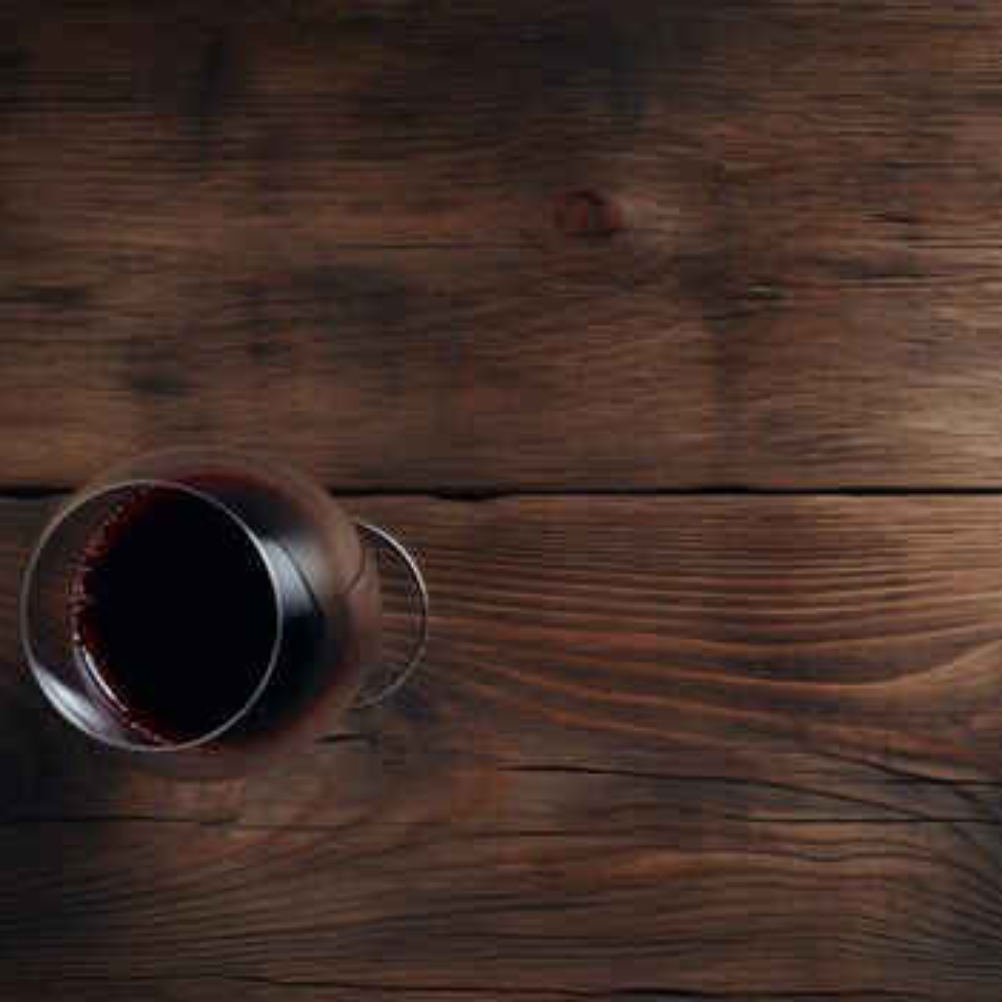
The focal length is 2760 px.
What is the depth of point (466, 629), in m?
0.815
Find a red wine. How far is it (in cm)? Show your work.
Position in the image: (192, 618)
Endpoints: (101, 523), (289, 715)
Size in pixels = sqrt((289 - 101)^2 + (715 - 523)^2) = 269 px
Actual size ≈ 6.9 cm
Distance = focal length * actual size / size in pixels = 2760 * 6.9 / 269 = 70.8 cm
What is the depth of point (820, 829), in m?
0.810
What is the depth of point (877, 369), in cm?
82.2
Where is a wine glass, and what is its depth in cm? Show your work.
Position in the image: (209, 612)
Endpoints: (21, 606), (426, 615)
Size in pixels = sqrt((426 - 21)^2 + (615 - 606)^2) = 405 px
Actual size ≈ 10.3 cm
Distance = focal length * actual size / size in pixels = 2760 * 10.3 / 405 = 70.2 cm
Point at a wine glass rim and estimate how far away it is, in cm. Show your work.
Position in the image: (89, 669)
Endpoints: (127, 478), (155, 752)
Size in pixels = sqrt((155 - 127)^2 + (752 - 478)^2) = 275 px
Actual size ≈ 6.8 cm
Distance = focal length * actual size / size in pixels = 2760 * 6.8 / 275 = 68.2 cm
